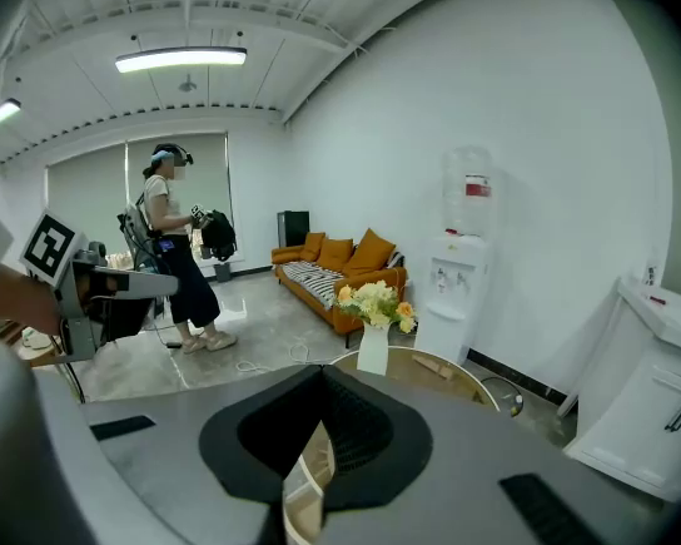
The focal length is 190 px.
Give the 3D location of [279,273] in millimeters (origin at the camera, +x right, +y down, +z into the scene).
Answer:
(-767, 15, 2332)

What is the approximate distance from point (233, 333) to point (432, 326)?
62.18 inches

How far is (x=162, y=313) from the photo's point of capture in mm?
1714

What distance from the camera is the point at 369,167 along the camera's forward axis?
1660mm

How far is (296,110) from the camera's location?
8.296 ft

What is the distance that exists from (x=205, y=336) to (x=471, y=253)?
1874 mm

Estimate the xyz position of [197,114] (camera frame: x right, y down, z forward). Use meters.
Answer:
(-2.148, -2.469, 1.953)

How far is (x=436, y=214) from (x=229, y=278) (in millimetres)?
3071

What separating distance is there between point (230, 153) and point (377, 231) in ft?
9.114

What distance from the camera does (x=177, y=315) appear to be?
1.048 metres

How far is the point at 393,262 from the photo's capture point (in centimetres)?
156.9

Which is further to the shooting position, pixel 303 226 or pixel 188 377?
pixel 303 226

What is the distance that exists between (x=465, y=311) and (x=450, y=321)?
106 mm

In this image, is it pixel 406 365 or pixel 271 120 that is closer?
pixel 406 365

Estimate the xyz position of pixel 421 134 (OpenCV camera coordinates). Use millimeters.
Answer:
(606, -997, 1176)

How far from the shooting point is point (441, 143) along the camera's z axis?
3.553 ft

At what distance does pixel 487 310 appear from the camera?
1.067 metres

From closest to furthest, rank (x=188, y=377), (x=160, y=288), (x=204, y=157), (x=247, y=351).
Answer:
(x=160, y=288), (x=188, y=377), (x=247, y=351), (x=204, y=157)

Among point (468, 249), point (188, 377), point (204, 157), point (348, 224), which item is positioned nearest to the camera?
point (468, 249)

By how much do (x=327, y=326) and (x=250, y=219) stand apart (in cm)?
239.2

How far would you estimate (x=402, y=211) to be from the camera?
148.9 centimetres

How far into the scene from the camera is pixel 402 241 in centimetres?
155.2
